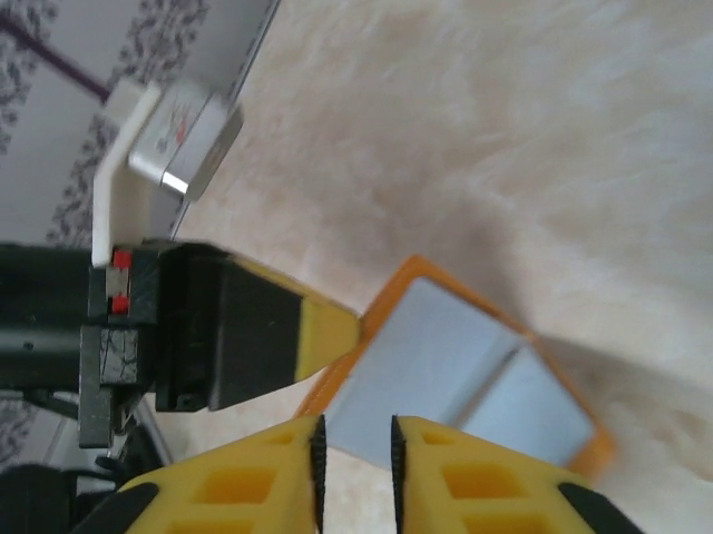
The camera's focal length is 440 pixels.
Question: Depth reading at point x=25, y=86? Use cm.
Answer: 46.5cm

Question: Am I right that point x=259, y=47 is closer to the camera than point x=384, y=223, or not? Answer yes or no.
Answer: No

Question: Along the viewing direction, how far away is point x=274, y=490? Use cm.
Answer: 6.2cm

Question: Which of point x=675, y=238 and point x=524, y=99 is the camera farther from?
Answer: Point x=524, y=99

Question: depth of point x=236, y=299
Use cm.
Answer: 16.8cm

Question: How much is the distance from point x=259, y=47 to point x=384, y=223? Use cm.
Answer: 34.9cm

